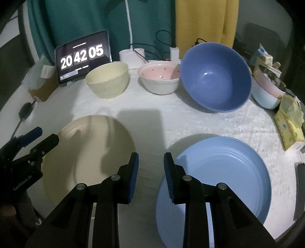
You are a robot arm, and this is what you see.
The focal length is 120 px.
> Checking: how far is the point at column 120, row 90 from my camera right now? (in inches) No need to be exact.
It's 11 in away.
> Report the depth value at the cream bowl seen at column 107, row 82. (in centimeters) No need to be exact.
Close to 24 cm.
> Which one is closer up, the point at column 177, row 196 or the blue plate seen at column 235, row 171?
It looks like the point at column 177, row 196 is nearer.
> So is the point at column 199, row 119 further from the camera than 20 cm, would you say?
yes
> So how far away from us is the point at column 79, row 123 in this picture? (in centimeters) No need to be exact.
That's 22 cm.
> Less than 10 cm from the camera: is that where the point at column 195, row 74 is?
no
